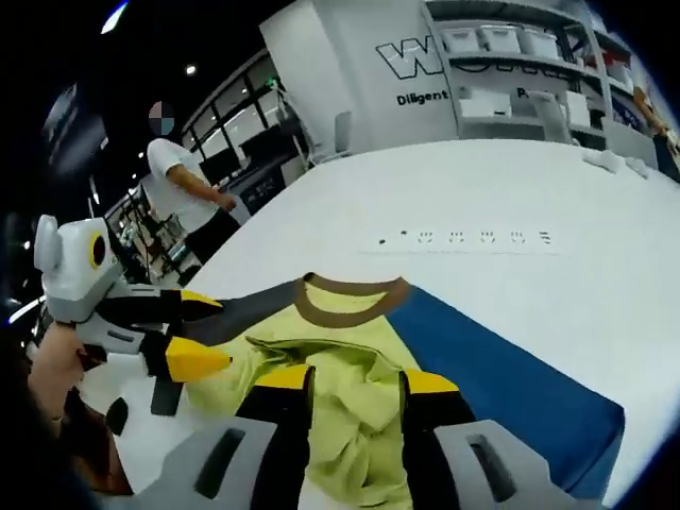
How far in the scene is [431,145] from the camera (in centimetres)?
65.7

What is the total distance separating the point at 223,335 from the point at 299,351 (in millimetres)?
162

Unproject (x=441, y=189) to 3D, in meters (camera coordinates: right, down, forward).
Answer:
(0.168, -0.144, 0.383)

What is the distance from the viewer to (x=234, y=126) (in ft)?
9.662

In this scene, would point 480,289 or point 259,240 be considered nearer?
point 480,289

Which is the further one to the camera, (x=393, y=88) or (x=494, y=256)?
(x=393, y=88)

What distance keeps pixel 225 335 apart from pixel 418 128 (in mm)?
2420

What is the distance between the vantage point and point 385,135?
83.55 inches

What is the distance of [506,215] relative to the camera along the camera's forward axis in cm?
26.8

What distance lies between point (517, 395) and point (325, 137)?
2386 millimetres

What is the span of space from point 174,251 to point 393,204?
158.33 inches

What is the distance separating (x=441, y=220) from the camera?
1.009 feet

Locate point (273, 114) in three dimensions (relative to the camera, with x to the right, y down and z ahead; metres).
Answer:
(-1.181, -2.275, 2.648)

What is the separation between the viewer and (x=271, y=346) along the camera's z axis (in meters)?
0.187

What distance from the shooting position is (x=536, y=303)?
160 mm

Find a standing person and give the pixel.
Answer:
[186,186]

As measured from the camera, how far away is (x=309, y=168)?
2.214 m
